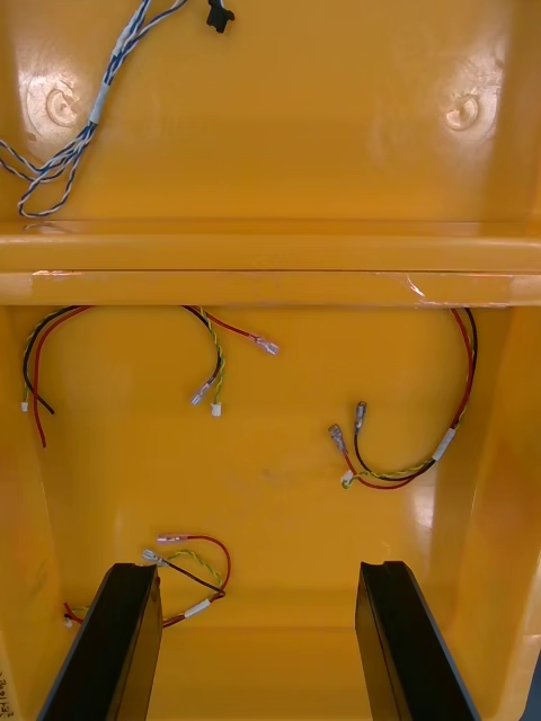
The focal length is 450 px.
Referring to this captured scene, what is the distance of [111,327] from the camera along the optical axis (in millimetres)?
267

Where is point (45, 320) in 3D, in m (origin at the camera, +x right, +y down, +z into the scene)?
(-0.128, -0.024, 0.264)

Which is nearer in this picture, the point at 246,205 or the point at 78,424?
the point at 246,205

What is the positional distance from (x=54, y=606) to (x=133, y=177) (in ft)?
1.003

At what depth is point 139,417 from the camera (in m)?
0.286

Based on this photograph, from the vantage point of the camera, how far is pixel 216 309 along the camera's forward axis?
0.264 m

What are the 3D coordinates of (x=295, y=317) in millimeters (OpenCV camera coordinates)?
(21, -26, 267)

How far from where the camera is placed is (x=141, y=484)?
30.3 cm

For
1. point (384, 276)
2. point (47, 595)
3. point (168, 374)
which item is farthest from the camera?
point (47, 595)

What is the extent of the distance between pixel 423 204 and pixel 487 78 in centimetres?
6.7

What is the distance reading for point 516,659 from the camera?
0.905 ft

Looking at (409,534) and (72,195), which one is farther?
(409,534)

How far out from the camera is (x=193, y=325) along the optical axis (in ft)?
0.879

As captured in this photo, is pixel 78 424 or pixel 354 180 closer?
pixel 354 180

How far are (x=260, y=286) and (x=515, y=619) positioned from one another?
0.847ft

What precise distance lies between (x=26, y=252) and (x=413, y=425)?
24.3 cm

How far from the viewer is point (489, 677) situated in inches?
11.72

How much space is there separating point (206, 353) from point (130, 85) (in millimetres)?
149

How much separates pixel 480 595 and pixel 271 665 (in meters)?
0.161

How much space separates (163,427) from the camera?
0.289 m

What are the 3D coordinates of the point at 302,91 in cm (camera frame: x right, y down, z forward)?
(2.2, -13.9, 22.8)

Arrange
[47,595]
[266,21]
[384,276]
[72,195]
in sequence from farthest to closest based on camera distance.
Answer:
[47,595]
[72,195]
[266,21]
[384,276]

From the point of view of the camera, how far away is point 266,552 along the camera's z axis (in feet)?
1.062
